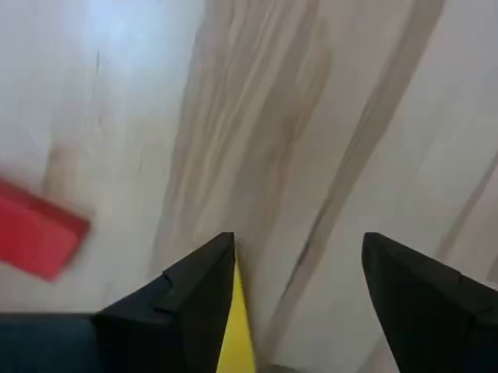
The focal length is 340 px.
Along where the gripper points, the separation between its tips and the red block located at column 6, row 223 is 0.037 m.
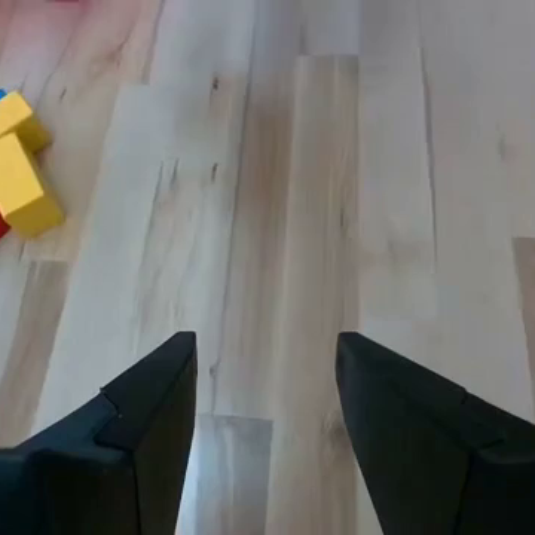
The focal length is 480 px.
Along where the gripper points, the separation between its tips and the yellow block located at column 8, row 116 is 0.247 m.
